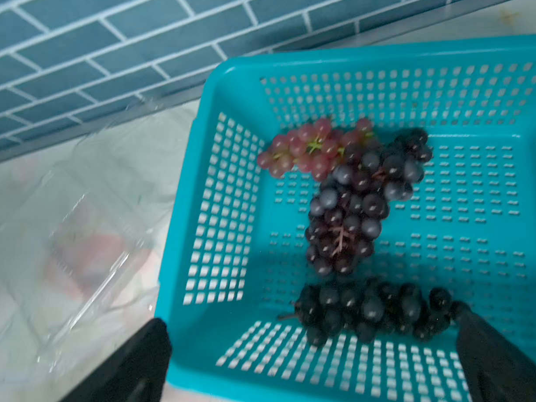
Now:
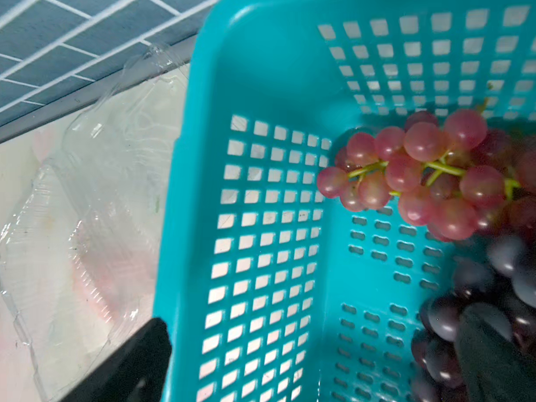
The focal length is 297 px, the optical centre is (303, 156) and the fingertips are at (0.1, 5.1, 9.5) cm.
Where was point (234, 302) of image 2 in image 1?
[211, 215]
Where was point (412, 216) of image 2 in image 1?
[306, 167]
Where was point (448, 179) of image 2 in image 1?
[317, 151]
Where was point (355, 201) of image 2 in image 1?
[277, 170]
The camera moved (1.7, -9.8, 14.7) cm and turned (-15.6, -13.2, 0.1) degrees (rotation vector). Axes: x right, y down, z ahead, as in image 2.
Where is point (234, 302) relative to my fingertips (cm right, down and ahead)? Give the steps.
Match in image 1: (211, 215)
Lens distortion: small
Without the rotation = (211, 215) rotated by (15.6, 13.2, -0.1) degrees = (283, 132)
Parallax in y = 132 − 302 = -170 px
Pixels from centre = 132 − 156 = -24 px
Depth = (focal length × move down − pixels from centre × move ahead) ÷ parallax = (297 × (-9.8) − (-24) × 14.7) ÷ (-170) = (-2910.6 − (-352.8)) ÷ (-170) = -2557.8 ÷ (-170) = 15.0 cm
Right of the camera ≈ -3.5 cm
Down from the camera ≈ 6.9 cm
From the fingertips = (right, down, depth) − fingertips = (-3.5, 6.9, 15.0) − (0.1, 5.1, 9.5) = (-3.6, 1.8, 5.5) cm
Between the fingers? no
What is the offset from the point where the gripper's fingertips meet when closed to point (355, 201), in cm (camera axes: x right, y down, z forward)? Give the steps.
Match in image 1: (277, 170)
Lens distortion: small
Without the rotation = (277, 170) rotated by (15.6, 13.2, -0.1) degrees = (346, 87)
Parallax in y = 87 − 201 = -114 px
Pixels from centre = 87 − 156 = -69 px
Depth = (focal length × move down − pixels from centre × move ahead) ÷ parallax = (297 × (-9.8) − (-69) × 14.7) ÷ (-114) = (-2910.6 − (-1014.3)) ÷ (-114) = -1896.3 ÷ (-114) = 16.6 cm
Right of the camera = (x − centre x) × depth ÷ focal length = (355 − 303) × 16.6 ÷ 297 = 2.9 cm
Down from the camera = (y − centre y) × depth ÷ focal length = (201 − 156) × 16.6 ÷ 297 = 2.5 cm
From the fingertips = (right, down, depth) − fingertips = (2.9, 2.5, 16.6) − (0.1, 5.1, 9.5) = (2.8, -2.6, 7.1) cm
Between the fingers? no
